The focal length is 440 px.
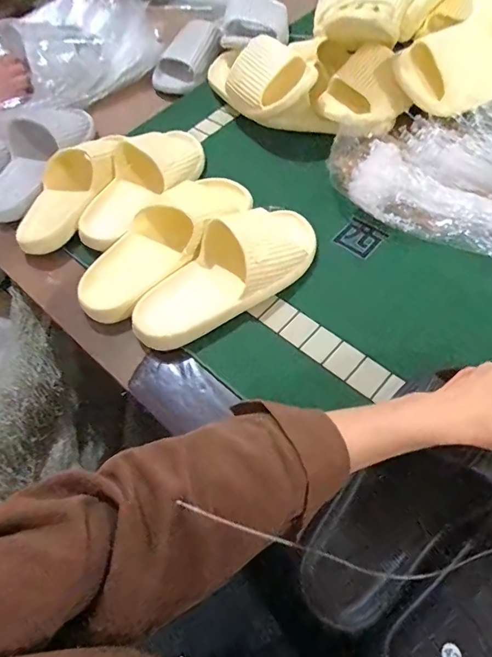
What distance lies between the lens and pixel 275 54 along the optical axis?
0.706 metres

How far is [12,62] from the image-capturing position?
2.766ft

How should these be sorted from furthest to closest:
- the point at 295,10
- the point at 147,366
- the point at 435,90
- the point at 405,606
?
the point at 295,10 > the point at 435,90 > the point at 147,366 > the point at 405,606

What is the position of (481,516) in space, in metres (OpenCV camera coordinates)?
(0.185, 0.147, 0.345)

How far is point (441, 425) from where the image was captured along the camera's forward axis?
326mm

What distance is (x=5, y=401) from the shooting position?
570mm

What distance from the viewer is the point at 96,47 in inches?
32.97

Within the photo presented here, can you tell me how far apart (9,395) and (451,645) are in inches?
21.39

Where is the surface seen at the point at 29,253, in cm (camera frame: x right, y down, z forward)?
(-29.3, -10.1, 59.5)

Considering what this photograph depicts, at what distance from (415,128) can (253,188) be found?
288mm

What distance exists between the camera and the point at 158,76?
0.873 metres

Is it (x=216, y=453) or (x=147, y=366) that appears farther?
(x=147, y=366)

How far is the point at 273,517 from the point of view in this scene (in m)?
0.302

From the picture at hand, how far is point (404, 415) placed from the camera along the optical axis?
0.328 m

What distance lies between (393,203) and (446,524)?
0.378 metres

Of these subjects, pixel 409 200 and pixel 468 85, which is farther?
pixel 468 85

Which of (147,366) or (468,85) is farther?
(468,85)

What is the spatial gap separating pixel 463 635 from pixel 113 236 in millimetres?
554

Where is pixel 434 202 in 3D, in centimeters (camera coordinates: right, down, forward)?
(23.8, -15.9, 55.4)

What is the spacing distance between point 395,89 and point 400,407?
0.524 meters

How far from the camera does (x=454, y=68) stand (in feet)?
2.050

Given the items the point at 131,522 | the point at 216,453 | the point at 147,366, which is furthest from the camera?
the point at 147,366

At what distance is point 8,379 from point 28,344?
0.052m
